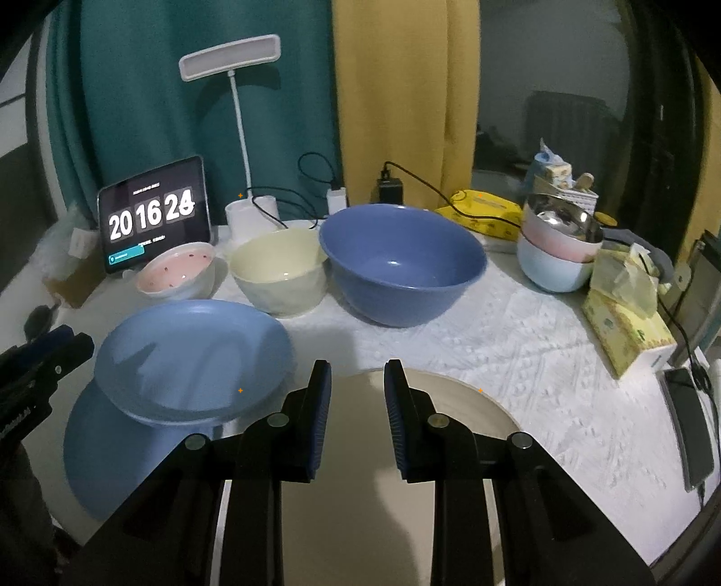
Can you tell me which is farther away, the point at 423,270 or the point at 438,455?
Checking the point at 423,270 against the point at 438,455, the farther from the camera turns out to be the point at 423,270.
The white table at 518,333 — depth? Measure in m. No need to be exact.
The white table at 518,333 has a depth from the camera of 0.26 m.
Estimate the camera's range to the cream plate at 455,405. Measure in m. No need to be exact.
The scene depth at the cream plate at 455,405 is 0.19 m.
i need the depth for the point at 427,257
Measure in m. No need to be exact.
The estimated depth of the point at 427,257 from the camera is 0.32 m.
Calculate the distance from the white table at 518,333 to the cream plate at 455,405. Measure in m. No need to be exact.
The 3D distance between the white table at 518,333 and the cream plate at 455,405 comes to 0.13 m.
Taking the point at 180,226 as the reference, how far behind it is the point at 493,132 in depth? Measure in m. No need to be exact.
From the viewpoint, the point at 493,132 is farther than the point at 180,226 by approximately 0.15 m.
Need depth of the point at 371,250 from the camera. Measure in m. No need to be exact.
From the viewpoint of this photo, the point at 371,250 is 0.33 m away.
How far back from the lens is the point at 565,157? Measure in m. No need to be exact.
The camera's distance to the point at 565,157 comes out to 0.64 m.
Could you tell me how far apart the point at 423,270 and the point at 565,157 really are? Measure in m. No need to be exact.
The segment joining the point at 423,270 and the point at 565,157 has a length of 0.80 m.
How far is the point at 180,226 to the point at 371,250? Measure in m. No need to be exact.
distance from the point at 180,226 to the point at 371,250 is roughly 0.35 m
